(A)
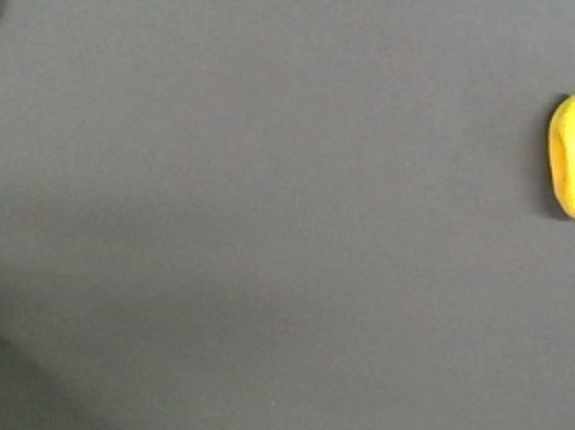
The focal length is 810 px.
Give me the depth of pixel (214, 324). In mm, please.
608 mm.
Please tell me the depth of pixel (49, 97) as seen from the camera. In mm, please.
573 mm.
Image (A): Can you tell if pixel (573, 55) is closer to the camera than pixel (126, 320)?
Yes.
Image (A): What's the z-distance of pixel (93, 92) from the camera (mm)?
569 mm.
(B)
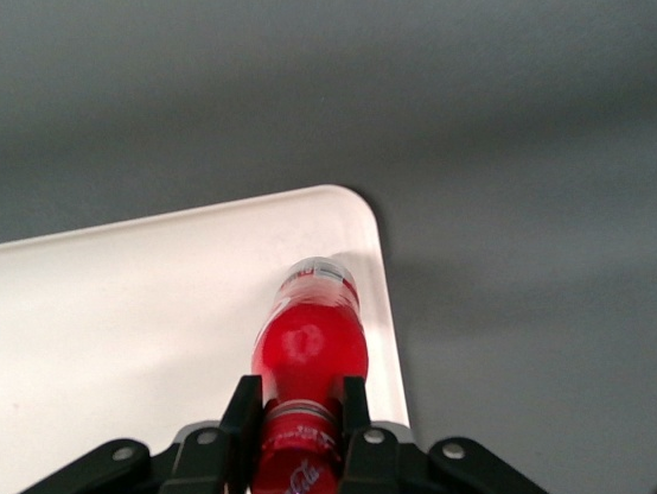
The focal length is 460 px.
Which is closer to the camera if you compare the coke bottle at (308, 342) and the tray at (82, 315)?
The coke bottle.
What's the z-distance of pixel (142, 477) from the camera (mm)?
102 mm.
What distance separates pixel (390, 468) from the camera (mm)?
96 mm.
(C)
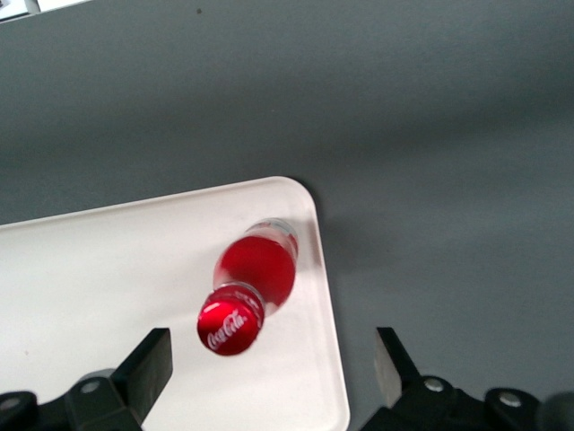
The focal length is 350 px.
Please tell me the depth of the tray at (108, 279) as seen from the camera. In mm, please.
329 mm.
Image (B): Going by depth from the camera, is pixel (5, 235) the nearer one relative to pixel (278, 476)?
No.
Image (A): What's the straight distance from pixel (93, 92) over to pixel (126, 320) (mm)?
170 mm.
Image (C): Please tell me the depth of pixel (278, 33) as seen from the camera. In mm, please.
306 mm.
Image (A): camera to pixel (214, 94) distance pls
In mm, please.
561 mm.
